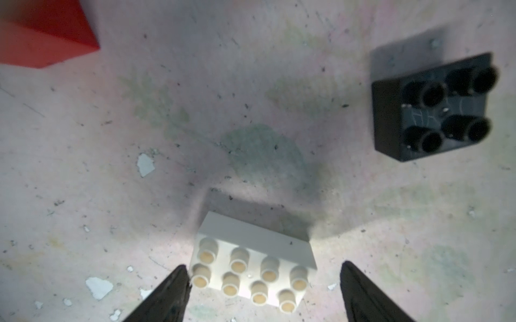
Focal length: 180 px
Q: Is the black square brick near column 430, row 109 within 4 cm of the gripper's line of approach? Reply YES or NO.
A: NO.
Q: I want to know how far the white oblong lego brick near column 252, row 265 is from the camera. (in cm) Roughly is fine. Just the number.
A: 9
Q: What depth would a depth sensor at the camera report for the black square brick near column 430, row 109? (in cm) Roughly is fine. Just the number.
A: 7
